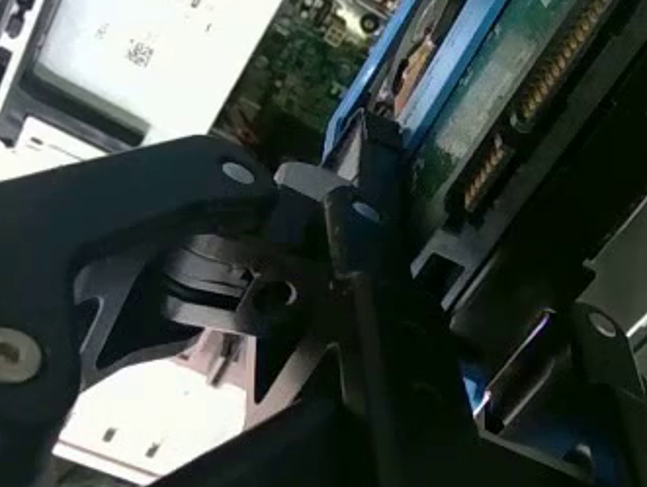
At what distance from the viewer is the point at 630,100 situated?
0.110m

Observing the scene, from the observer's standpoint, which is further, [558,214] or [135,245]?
[558,214]

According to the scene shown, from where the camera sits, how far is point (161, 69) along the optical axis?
0.336 metres

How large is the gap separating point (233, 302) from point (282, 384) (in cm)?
1.5

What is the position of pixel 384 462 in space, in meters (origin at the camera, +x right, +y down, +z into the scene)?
(0.006, 0.020, 0.072)

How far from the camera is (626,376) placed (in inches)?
4.43

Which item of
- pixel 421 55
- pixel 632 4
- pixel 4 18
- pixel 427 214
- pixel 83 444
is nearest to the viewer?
pixel 632 4

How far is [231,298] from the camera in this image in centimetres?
11.0

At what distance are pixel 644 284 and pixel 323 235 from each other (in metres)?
0.330

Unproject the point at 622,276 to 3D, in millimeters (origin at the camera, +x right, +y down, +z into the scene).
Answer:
(172, 19, 433)

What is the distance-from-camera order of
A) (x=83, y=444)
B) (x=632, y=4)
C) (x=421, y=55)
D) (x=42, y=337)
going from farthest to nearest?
(x=83, y=444)
(x=421, y=55)
(x=632, y=4)
(x=42, y=337)

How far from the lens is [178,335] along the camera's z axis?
0.109 meters

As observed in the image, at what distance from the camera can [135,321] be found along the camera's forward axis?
10.5 cm

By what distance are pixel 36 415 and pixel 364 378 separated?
1.26 inches

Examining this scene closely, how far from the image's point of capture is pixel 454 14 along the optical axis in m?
0.170

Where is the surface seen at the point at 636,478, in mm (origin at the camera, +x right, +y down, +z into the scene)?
(35, 26, 83)

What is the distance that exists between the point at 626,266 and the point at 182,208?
386mm

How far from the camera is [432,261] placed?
0.129 meters

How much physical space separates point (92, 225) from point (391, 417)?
0.133 feet

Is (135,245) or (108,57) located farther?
(108,57)

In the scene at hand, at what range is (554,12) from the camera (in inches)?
4.59

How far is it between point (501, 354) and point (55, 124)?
0.869 ft

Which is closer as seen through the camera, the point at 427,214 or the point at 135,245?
the point at 135,245
